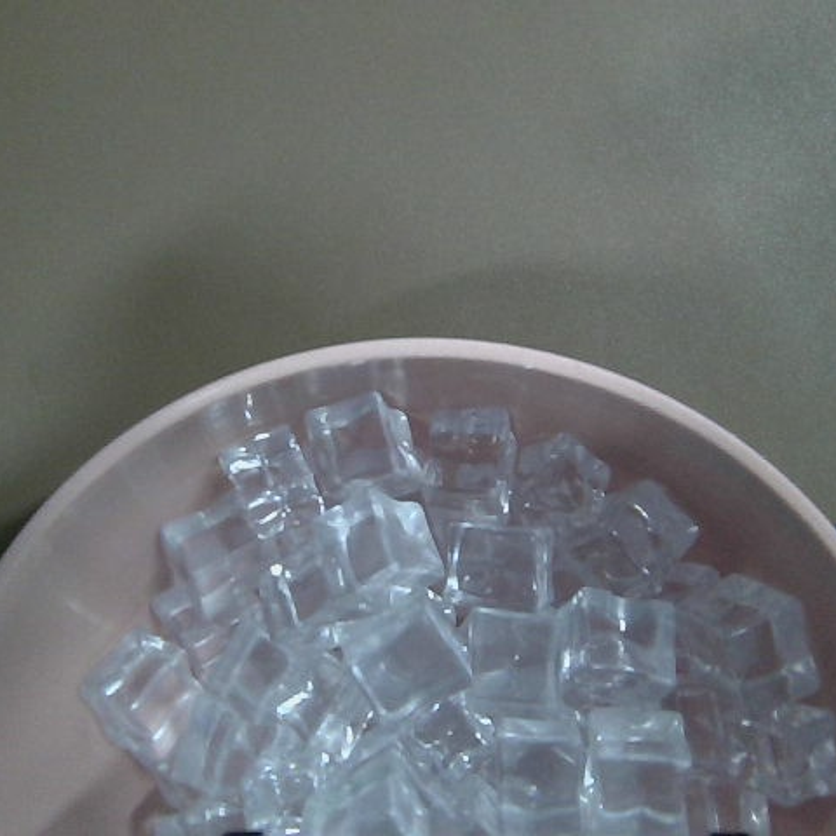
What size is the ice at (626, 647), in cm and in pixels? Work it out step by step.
Actual size ≈ 2.7 cm
Edges: (559, 647), (673, 647)
Size in pixels = 673 - 559 = 114 px
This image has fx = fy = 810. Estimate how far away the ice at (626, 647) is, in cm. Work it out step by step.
Depth = focal length × actual size / size in pixels = 810 × 2.7 / 114 = 19.2 cm
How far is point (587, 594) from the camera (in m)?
0.195
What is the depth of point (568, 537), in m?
0.203
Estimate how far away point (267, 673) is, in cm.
19.9
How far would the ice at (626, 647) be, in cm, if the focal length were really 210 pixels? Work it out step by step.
Depth = focal length × actual size / size in pixels = 210 × 2.7 / 114 = 5.0 cm
